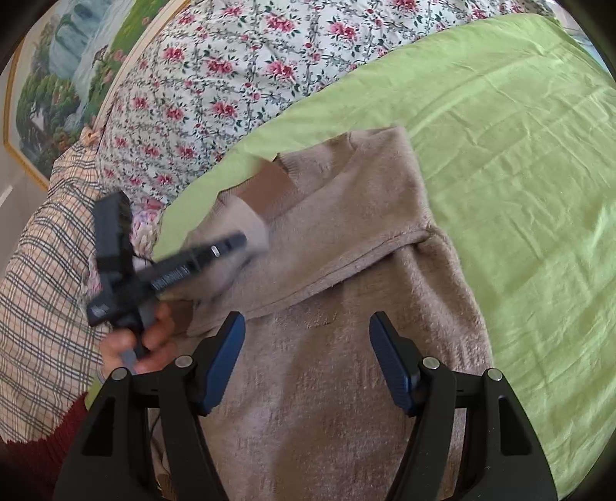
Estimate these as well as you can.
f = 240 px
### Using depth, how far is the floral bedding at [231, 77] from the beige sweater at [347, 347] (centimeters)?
50.0 cm

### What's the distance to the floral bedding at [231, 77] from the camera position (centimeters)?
About 36.1 cm.

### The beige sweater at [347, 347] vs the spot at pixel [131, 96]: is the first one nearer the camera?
yes

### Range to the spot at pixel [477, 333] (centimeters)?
Close to 10.6 cm.

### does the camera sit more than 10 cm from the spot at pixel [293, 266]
yes

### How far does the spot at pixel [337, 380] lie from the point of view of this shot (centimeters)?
Roughly 16.7 cm from the viewpoint.

